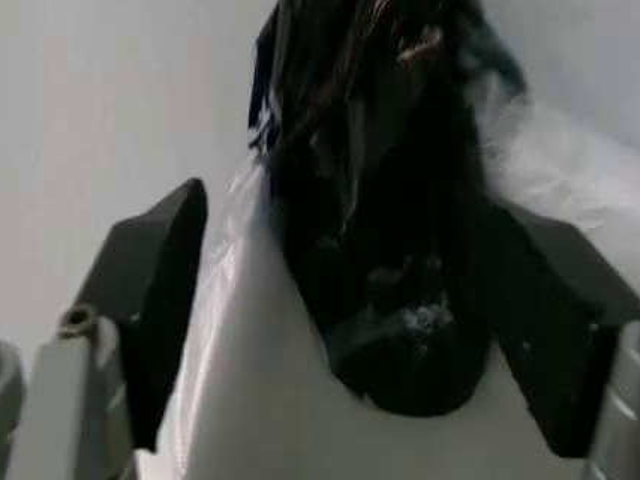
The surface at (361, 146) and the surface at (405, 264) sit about 0.03 m from each other.
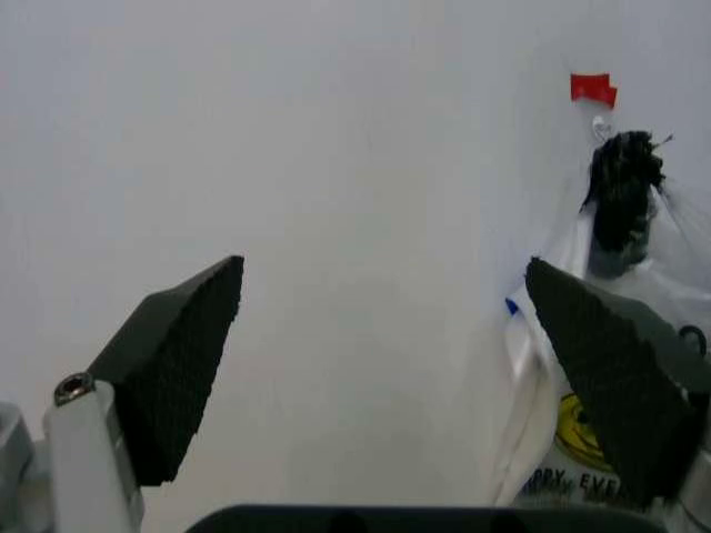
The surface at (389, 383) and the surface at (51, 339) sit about 0.41 m from each other.
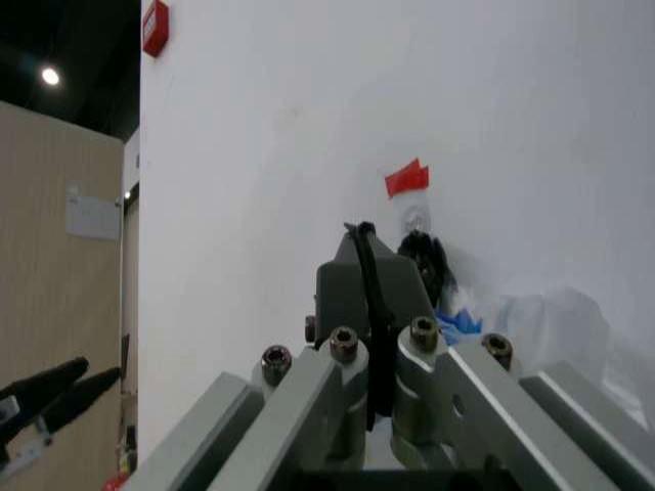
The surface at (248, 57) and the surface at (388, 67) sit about 0.34 m from each other.
